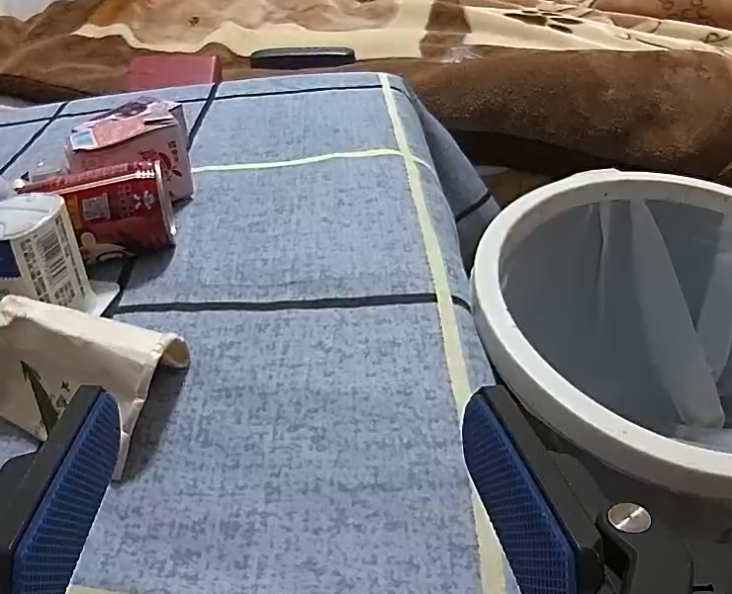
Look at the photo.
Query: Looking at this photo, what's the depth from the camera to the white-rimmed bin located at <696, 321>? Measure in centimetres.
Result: 38.2
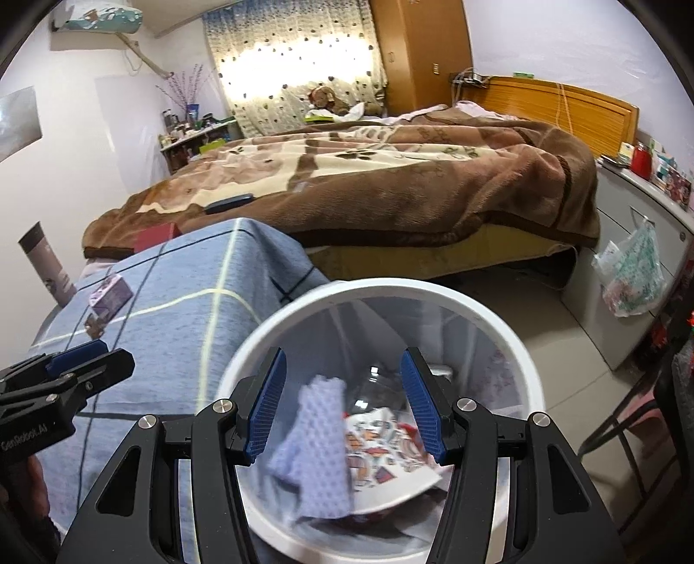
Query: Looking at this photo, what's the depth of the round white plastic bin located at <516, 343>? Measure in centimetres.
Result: 17.0
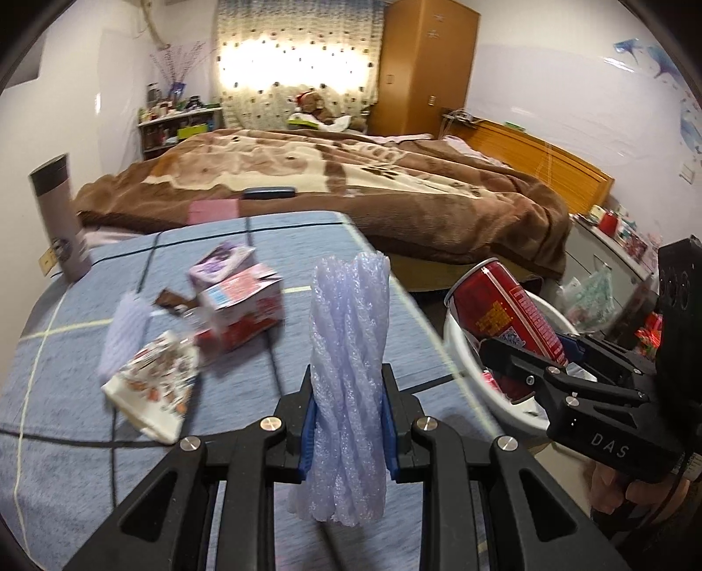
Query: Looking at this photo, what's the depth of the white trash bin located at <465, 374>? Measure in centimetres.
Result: 24.3
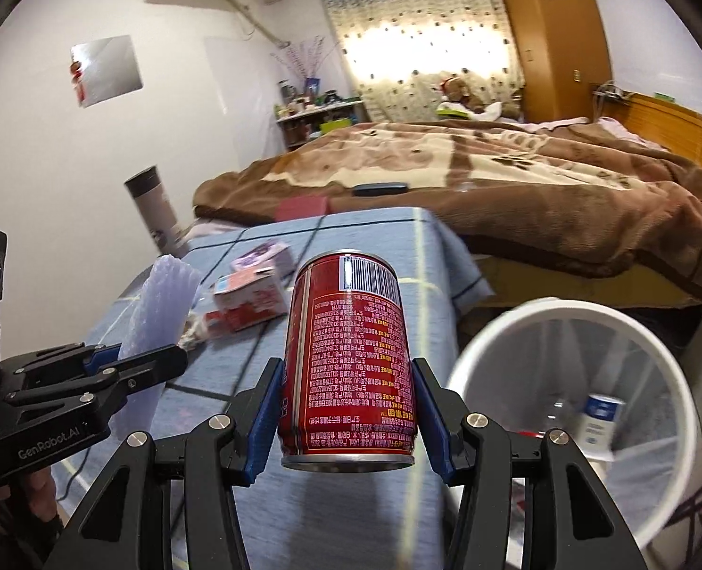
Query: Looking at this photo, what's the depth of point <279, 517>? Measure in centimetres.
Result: 13.7
